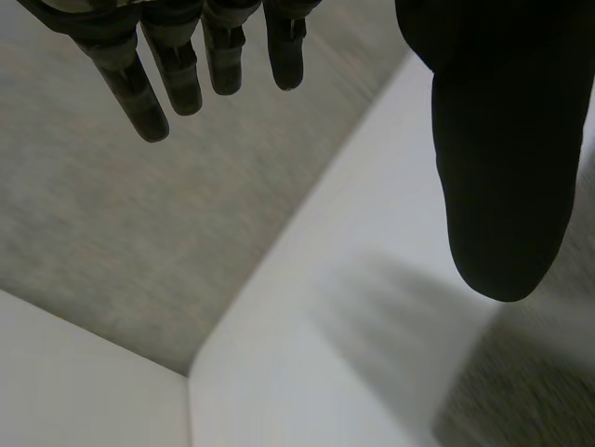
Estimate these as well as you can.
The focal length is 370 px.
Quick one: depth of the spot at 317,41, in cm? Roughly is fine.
58
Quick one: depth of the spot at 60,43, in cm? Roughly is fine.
47
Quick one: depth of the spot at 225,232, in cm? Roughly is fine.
59
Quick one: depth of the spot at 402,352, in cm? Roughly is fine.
28
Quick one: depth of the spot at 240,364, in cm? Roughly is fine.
47
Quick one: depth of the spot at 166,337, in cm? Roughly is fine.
59
